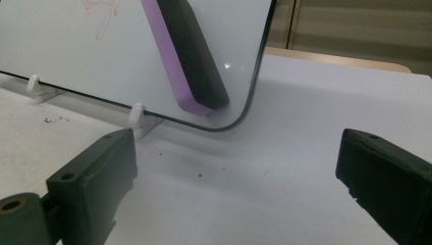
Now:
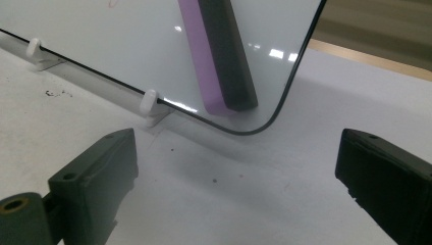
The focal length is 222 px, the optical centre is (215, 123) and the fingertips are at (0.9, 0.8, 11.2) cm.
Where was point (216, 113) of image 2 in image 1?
[192, 111]
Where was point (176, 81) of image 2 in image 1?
[158, 92]
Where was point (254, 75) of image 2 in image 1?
[223, 77]
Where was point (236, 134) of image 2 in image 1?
[215, 131]
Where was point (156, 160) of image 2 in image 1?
[146, 164]
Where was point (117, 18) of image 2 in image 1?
[104, 48]
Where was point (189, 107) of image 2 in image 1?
[170, 113]
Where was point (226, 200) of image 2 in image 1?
[212, 190]
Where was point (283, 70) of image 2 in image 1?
[248, 71]
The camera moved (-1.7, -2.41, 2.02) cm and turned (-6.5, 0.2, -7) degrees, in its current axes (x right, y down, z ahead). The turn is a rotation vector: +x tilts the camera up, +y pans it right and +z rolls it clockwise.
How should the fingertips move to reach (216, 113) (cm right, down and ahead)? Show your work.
Same point in image 1: (192, 111)
Lens distortion: small
Corrected for the turn = (192, 111) rotated by (6.5, -0.2, 7) degrees = (194, 83)
Parallax in y = 83 − 113 = -30 px
Pixels from centre = 83 − 123 = -40 px
Depth = (focal length × move down − pixels from centre × move ahead) ÷ parallax = (222 × (-2.41) − (-40) × 2.02) ÷ (-30) = (-535.02 − (-80.8)) ÷ (-30) = -454.22 ÷ (-30) = 15.1 cm
Right of the camera = (x − centre x) × depth ÷ focal length = (216 − 215) × 15.1 ÷ 222 = 0.1 cm
Down from the camera = (y − centre y) × depth ÷ focal length = (113 − 123) × 15.1 ÷ 222 = -0.7 cm
From the fingertips = (right, down, depth) − fingertips = (0.1, -0.7, 15.1) − (0.9, 0.8, 11.2) = (-0.8, -1.5, 3.9) cm
Between the fingers? no
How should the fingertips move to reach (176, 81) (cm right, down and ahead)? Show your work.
Same point in image 1: (158, 92)
Lens distortion: small
Corrected for the turn = (158, 92) rotated by (6.5, -0.2, 7) degrees = (162, 59)
Parallax in y = 59 − 81 = -22 px
Pixels from centre = 59 − 123 = -64 px
Depth = (focal length × move down − pixels from centre × move ahead) ÷ parallax = (222 × (-2.41) − (-64) × 2.02) ÷ (-22) = (-535.02 − (-129.28)) ÷ (-22) = -405.74 ÷ (-22) = 18.4 cm
Right of the camera = (x − centre x) × depth ÷ focal length = (176 − 215) × 18.4 ÷ 222 = -3.2 cm
Down from the camera = (y − centre y) × depth ÷ focal length = (81 − 123) × 18.4 ÷ 222 = -3.5 cm
From the fingertips = (right, down, depth) − fingertips = (-3.2, -3.5, 18.4) − (0.9, 0.8, 11.2) = (-4.1, -4.3, 7.2) cm
Between the fingers? no
